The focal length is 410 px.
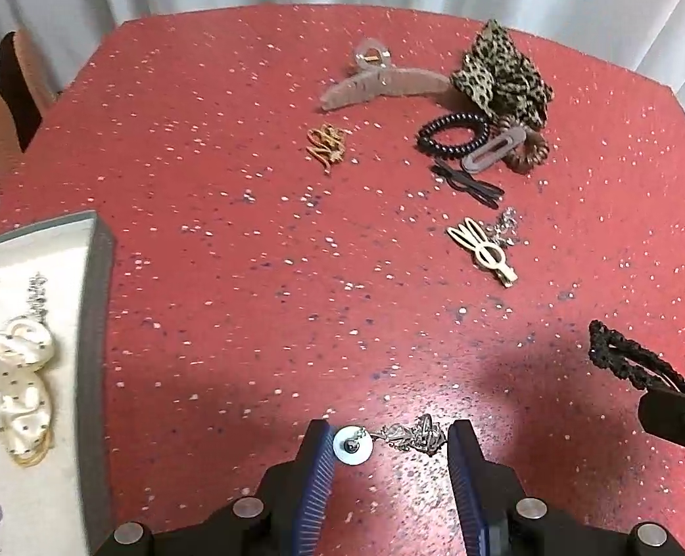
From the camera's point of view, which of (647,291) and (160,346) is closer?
(160,346)

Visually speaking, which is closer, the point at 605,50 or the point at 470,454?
the point at 470,454

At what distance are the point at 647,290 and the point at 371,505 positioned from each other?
25.6cm

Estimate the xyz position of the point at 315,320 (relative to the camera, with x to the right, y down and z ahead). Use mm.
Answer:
(-16, 25, 236)

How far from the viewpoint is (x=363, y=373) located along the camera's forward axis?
22.2 cm

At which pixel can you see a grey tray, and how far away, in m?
[93,297], 0.217 m

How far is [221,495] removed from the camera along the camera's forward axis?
0.628 ft

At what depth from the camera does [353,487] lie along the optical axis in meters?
0.195

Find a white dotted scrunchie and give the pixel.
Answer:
(15,386)

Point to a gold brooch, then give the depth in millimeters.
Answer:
[327,144], 293 millimeters

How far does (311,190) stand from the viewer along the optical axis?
276mm

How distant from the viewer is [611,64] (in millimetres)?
401

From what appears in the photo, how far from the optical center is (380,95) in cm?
32.4

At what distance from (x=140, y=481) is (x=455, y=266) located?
0.234 meters

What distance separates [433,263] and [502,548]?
0.203m

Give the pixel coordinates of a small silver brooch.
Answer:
[411, 438]

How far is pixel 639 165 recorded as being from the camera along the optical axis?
0.312 meters

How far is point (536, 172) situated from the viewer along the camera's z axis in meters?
0.292

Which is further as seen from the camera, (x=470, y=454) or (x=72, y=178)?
(x=72, y=178)

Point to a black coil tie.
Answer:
(451, 136)

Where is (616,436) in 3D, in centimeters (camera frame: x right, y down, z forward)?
(17.5, 9.9, 20.3)

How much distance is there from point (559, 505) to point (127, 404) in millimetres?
266

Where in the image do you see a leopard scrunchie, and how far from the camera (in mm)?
[506, 69], 295 mm
